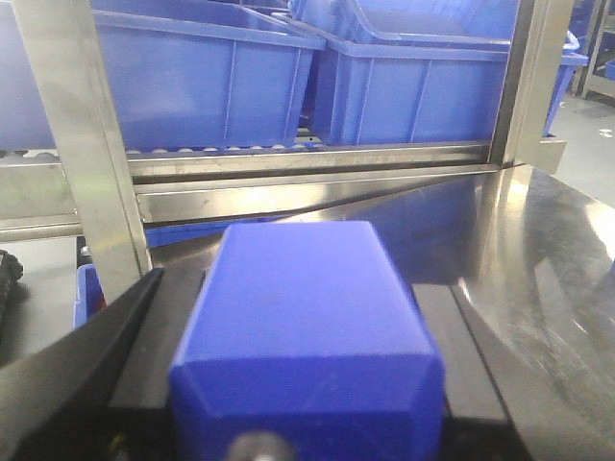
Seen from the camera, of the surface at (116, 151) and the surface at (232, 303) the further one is the surface at (116, 151).
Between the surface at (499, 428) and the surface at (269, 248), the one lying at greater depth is the surface at (269, 248).
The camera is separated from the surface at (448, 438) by 7.4 cm.
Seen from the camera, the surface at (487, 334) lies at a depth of 9.2 cm.
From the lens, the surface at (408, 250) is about 58.1 cm away.
